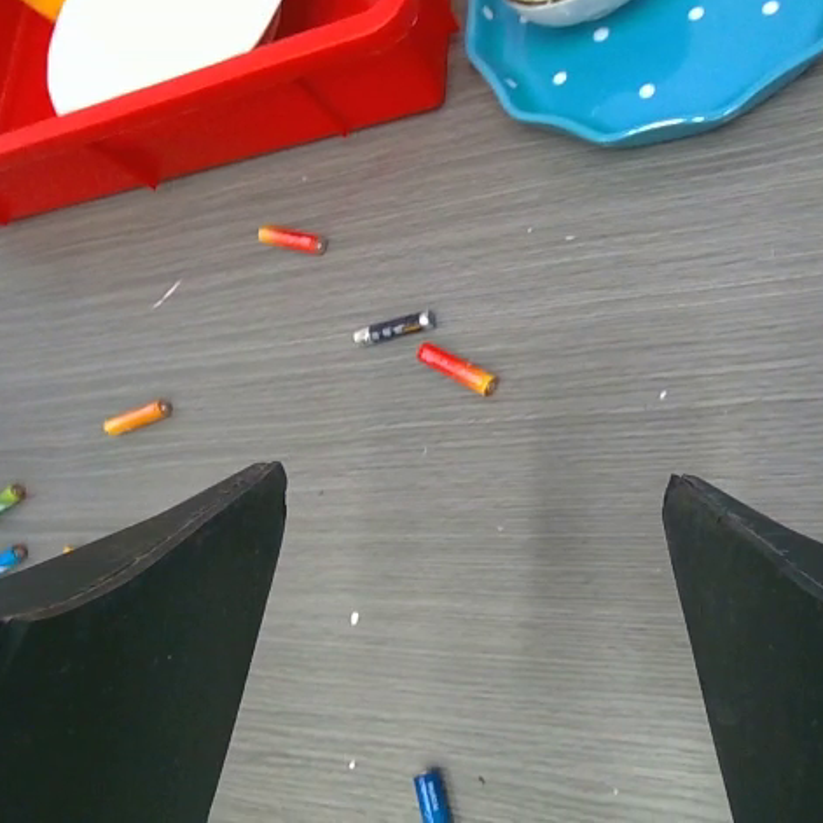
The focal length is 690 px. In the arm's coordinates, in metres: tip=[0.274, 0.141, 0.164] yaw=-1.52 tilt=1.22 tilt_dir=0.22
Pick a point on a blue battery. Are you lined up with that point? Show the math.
Blue battery: at (430, 783)
Going straight down, the gripper lands at: (624, 550)
Error right in the picture ≈ -0.082 m
Error up in the picture ≈ -0.091 m
Picture right, in the arm's axes = (cos(yaw), sin(yaw)) = (cos(-1.52), sin(-1.52)) = (0.051, -0.999)
Picture up, in the arm's axes = (-sin(yaw), cos(yaw)) = (0.999, 0.051)
Move = error right * picture right + error up * picture up = -0.082 * (0.051, -0.999) + (-0.091) * (0.999, 0.051) = (-0.095, 0.077) m
New position = tip + move = (0.274, 0.141) + (-0.095, 0.077) = (0.179, 0.218) m
Distance to move = sqrt((-0.095)^2 + 0.077^2) = 0.122 m
Lined up (within 0.02 m)? 0.122 >= 0.02, so no
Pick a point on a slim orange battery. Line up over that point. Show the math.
Slim orange battery: at (476, 378)
Going straight down, the gripper lands at: (624, 550)
Error right in the picture ≈ -0.061 m
Error up in the picture ≈ 0.079 m
Picture right, in the arm's axes = (cos(yaw), sin(yaw)) = (cos(-1.52), sin(-1.52)) = (0.051, -0.999)
Picture up, in the arm's axes = (-sin(yaw), cos(yaw)) = (0.999, 0.051)
Move = error right * picture right + error up * picture up = -0.061 * (0.051, -0.999) + 0.079 * (0.999, 0.051) = (0.076, 0.065) m
New position = tip + move = (0.274, 0.141) + (0.076, 0.065) = (0.350, 0.206) m
Distance to move = sqrt(0.076^2 + 0.065^2) = 0.100 m
Already lined up (within 0.02 m)? 0.100 >= 0.02, so no
